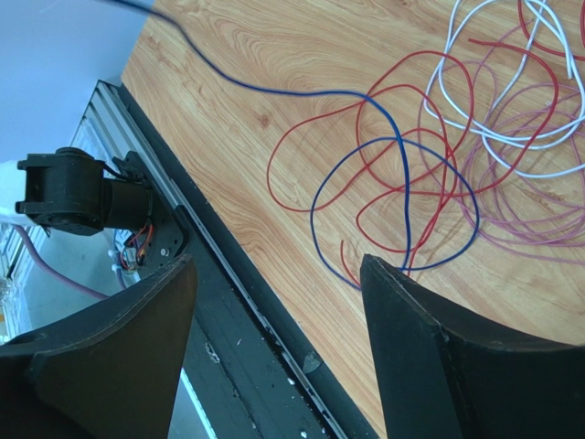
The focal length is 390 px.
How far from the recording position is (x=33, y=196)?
1.321ft

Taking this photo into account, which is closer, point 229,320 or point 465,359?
point 465,359

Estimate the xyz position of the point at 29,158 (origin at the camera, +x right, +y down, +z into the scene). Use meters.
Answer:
(-0.277, -0.064, 0.401)

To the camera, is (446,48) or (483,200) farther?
(446,48)

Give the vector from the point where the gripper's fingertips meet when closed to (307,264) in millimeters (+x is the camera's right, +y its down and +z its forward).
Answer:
(20, 24, 208)

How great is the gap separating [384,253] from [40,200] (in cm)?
35.2

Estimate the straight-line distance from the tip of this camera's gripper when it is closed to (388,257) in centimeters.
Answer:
17.9

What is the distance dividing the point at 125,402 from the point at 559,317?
0.816 feet

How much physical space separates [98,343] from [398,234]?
0.263 meters

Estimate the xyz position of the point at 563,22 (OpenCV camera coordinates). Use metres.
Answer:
(0.171, -0.124, 0.251)

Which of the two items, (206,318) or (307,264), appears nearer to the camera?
(307,264)

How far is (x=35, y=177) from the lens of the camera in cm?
40.5

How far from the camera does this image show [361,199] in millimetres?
330

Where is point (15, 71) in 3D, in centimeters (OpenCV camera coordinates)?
(-44.4, -23.7, 60.8)

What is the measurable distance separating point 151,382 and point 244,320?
1.008ft

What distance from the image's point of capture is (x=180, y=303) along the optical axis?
0.125 m

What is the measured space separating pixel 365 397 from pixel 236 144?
28.2cm

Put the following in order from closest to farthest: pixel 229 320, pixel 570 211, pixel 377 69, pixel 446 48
pixel 570 211
pixel 446 48
pixel 377 69
pixel 229 320

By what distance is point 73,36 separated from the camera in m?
0.610

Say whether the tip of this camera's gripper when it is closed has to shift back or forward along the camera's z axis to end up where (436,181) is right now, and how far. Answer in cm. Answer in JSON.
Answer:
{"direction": "forward", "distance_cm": 14.1}

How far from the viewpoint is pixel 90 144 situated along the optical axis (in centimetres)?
67.3

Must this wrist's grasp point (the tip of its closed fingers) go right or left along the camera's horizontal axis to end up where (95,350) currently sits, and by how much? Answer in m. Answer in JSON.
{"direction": "left", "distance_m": 0.029}

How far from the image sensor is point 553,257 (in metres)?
0.242

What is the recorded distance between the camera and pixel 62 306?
0.680 meters

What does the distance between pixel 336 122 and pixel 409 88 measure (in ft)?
0.224

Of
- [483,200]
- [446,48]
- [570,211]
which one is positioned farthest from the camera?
[446,48]

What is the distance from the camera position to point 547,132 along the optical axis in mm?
251
